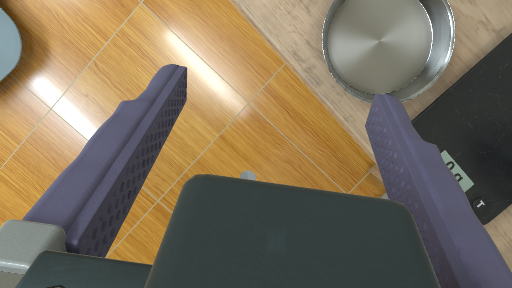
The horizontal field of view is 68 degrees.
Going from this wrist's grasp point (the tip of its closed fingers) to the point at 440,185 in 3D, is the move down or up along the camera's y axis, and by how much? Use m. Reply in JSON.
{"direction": "down", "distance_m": 0.033}

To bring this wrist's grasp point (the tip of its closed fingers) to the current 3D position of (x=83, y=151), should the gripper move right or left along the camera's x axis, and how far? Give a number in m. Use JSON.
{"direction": "left", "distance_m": 0.057}

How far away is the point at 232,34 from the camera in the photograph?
4.301 ft

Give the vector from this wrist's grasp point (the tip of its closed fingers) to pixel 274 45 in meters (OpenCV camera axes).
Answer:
(0.013, -0.101, 0.299)

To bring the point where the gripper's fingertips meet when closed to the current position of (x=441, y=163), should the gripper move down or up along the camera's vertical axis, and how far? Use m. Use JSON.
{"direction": "down", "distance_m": 0.027}

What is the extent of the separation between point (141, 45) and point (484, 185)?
1.151 m

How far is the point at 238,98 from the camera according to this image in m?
1.347

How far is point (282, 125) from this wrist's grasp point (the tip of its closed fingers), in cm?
120.1

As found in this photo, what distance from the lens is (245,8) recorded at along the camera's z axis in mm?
456

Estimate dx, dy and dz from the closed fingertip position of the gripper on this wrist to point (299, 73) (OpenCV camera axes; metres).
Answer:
(0.044, -0.067, 0.305)

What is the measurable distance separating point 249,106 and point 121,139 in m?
1.249

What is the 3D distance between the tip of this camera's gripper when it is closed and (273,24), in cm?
31.8

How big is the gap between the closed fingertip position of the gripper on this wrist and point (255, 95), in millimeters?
1189

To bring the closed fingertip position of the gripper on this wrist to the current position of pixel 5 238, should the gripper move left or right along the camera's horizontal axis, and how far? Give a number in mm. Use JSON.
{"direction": "left", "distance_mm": 59}

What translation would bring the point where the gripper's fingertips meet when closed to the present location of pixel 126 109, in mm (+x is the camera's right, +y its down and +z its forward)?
(-53, 9, -42)

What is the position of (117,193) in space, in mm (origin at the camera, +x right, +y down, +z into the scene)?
(-35, 13, 96)

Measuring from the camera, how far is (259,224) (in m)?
0.044

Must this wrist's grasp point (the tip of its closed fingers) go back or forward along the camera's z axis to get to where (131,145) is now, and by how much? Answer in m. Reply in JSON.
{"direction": "back", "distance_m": 0.058}

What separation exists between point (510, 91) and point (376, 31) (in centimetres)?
18.0

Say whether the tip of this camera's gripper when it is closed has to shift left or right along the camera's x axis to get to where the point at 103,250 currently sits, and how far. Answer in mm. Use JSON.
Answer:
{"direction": "left", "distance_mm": 48}
